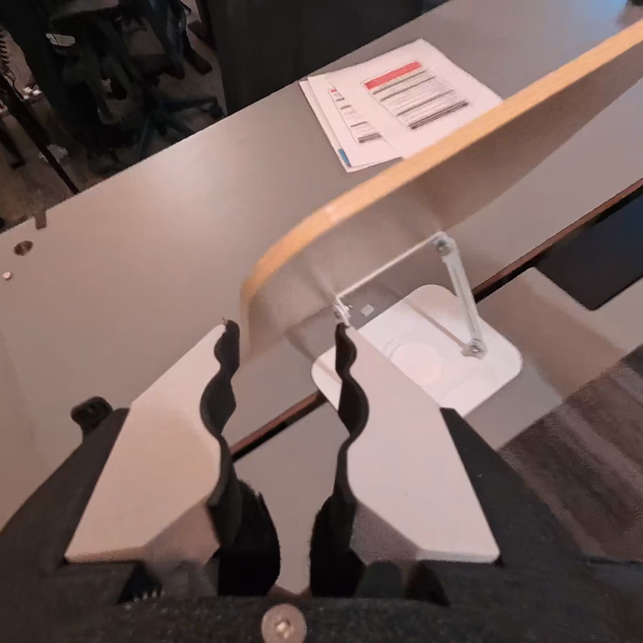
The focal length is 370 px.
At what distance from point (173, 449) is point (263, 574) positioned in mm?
385

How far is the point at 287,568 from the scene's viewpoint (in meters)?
0.369

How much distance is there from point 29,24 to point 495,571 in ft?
6.871

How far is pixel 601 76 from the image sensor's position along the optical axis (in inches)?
8.66

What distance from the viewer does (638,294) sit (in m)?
0.533

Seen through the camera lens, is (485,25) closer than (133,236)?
No

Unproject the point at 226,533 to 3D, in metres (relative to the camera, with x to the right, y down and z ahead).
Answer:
(-0.020, 0.043, 0.069)

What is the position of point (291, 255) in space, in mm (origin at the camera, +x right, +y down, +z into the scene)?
(-15, -27, 168)

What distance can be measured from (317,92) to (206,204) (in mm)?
339

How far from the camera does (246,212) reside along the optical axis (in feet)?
2.123

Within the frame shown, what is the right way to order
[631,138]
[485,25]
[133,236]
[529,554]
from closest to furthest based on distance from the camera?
[529,554]
[133,236]
[631,138]
[485,25]

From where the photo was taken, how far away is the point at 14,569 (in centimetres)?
5.1

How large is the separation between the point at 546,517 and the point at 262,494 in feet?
1.302

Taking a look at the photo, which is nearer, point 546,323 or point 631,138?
point 546,323

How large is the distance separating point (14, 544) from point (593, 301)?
0.624 m

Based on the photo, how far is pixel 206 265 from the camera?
1.939 ft

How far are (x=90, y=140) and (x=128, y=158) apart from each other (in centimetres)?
19.5

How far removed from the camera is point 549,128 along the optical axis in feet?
0.850

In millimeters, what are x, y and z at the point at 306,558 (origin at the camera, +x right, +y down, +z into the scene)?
(-19, 258, 374)

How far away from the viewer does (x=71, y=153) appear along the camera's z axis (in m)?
2.086

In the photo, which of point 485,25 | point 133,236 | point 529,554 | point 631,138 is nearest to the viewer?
point 529,554

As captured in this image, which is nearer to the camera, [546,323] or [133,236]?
[546,323]

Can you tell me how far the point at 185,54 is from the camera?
8.003ft
